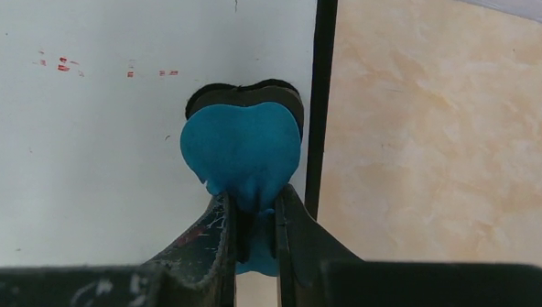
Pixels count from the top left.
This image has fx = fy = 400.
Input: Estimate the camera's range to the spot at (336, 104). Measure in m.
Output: 0.241 m from the camera.
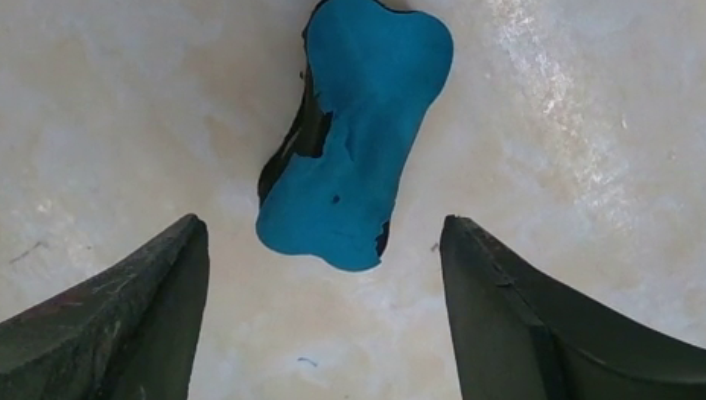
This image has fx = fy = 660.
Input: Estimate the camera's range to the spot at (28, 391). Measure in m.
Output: 0.063 m from the camera.
